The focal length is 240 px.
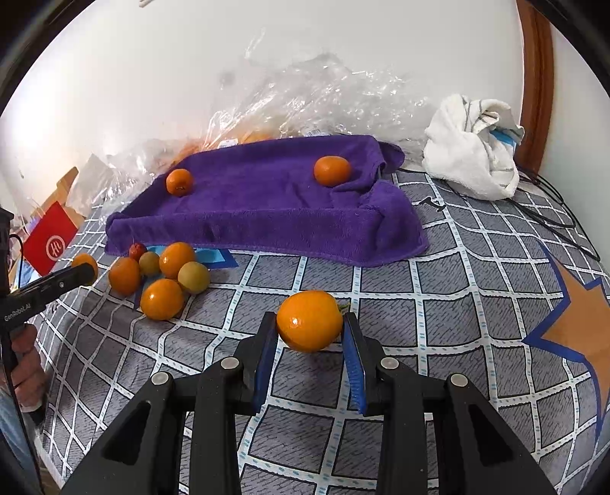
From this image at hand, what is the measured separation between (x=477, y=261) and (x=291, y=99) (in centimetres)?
41.4

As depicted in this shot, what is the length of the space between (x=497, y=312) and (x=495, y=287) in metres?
0.023

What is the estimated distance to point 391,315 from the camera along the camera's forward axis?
0.457 ft

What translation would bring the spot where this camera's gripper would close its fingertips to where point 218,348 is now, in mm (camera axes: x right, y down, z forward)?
(-61, 22, 9)

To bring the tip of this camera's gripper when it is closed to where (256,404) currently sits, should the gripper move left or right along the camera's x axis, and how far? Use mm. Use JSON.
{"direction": "left", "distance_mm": 18}

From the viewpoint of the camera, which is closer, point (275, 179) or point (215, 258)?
point (215, 258)

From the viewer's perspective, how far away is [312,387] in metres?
0.116

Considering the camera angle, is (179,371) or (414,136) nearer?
(179,371)

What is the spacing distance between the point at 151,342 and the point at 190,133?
1.734ft

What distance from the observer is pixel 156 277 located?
19.8cm

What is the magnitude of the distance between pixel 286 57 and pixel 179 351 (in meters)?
0.495

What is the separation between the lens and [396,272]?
16.5 centimetres

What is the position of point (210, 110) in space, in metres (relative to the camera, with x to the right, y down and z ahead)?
(-0.225, -0.339, 0.422)

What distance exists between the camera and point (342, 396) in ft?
0.363

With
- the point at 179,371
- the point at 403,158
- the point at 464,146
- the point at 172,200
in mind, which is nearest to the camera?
the point at 179,371

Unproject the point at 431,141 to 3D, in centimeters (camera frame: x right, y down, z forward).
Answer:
(16.9, -16.3, 26.4)

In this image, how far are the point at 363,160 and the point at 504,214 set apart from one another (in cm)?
18.6

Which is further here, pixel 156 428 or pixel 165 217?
pixel 165 217

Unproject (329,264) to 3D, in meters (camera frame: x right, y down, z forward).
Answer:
(0.016, 0.004, 0.180)

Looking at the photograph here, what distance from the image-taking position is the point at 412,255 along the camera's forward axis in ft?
0.561

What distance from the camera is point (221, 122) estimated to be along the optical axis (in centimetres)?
41.0

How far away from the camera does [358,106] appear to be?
35.0 cm

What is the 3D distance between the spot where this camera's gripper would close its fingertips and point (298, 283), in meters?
0.048

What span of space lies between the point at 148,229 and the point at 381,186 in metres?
0.244

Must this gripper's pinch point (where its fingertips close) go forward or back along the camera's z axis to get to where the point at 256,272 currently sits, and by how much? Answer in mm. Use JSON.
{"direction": "forward", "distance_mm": 57}

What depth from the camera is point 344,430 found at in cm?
9.6

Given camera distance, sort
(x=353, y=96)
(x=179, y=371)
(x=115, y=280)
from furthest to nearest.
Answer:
(x=353, y=96), (x=115, y=280), (x=179, y=371)
